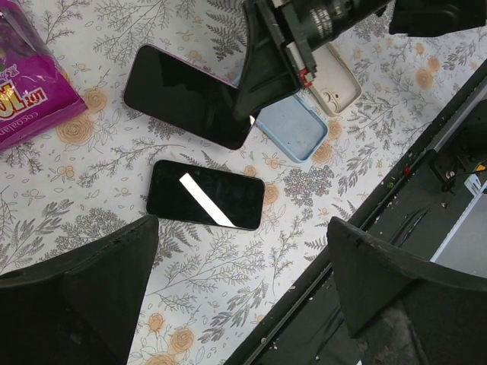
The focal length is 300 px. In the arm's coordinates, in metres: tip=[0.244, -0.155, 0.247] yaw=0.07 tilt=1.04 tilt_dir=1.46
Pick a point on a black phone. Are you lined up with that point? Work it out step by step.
Black phone: pixel (186, 193)
Where the gripper would land if it went straight down: (187, 226)
Gap right in the picture ~ -0.002 m
Gap up in the picture ~ 0.040 m
Picture right, in the arm's axes = (cos(yaw), sin(yaw)) = (cos(0.07), sin(0.07)) = (0.998, 0.070)
Picture up, in the arm's axes = (-sin(yaw), cos(yaw)) = (-0.070, 0.998)
Move = gap right * picture right + gap up * picture up = -0.002 * (0.998, 0.070) + 0.040 * (-0.070, 0.998) = (-0.005, 0.040) m
Goal = tip + move = (0.244, -0.155) + (-0.005, 0.040) = (0.239, -0.115) m
Distance to move = sqrt((-0.005)**2 + 0.040**2) = 0.040 m
Lined up (within 0.02 m)? 0.040 >= 0.02, so no
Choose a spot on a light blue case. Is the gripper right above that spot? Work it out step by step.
Light blue case: pixel (291, 125)
Where the gripper would land if it went straight down: (187, 226)
Gap right in the picture ~ 0.144 m
Gap up in the picture ~ 0.147 m
Picture right, in the arm's axes = (cos(yaw), sin(yaw)) = (cos(0.07), sin(0.07)) = (0.998, 0.070)
Picture up, in the arm's axes = (-sin(yaw), cos(yaw)) = (-0.070, 0.998)
Move = gap right * picture right + gap up * picture up = 0.144 * (0.998, 0.070) + 0.147 * (-0.070, 0.998) = (0.133, 0.157) m
Goal = tip + move = (0.244, -0.155) + (0.133, 0.157) = (0.377, 0.002) m
Distance to move = sqrt(0.133**2 + 0.157**2) = 0.206 m
Lined up (within 0.02 m)? 0.206 >= 0.02, so no
